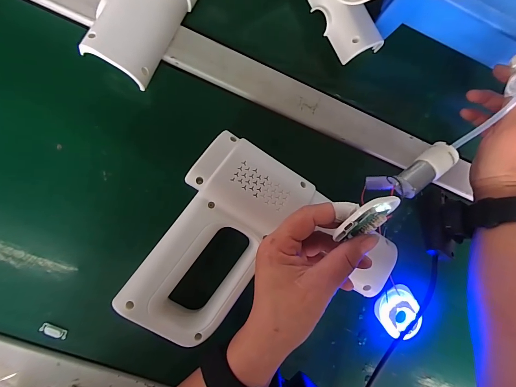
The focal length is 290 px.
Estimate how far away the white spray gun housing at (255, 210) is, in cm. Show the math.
Edges: (184, 175), (381, 291)
Actual size ≈ 20.7 cm
Apparent size = √((381 − 184)² + (291 − 175)²) = 229 px
Distance from the camera = focal length × actual size ÷ apparent size = 290 × 20.7 ÷ 229 = 26.2 cm
